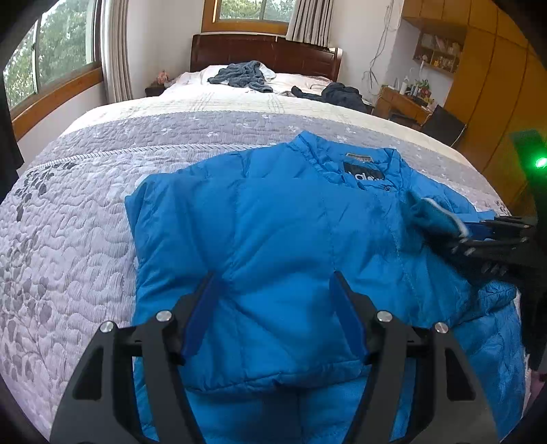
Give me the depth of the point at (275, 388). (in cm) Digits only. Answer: 8.7
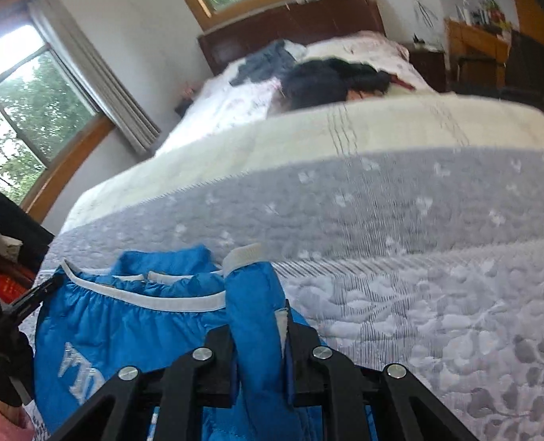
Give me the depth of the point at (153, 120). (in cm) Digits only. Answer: 195.0
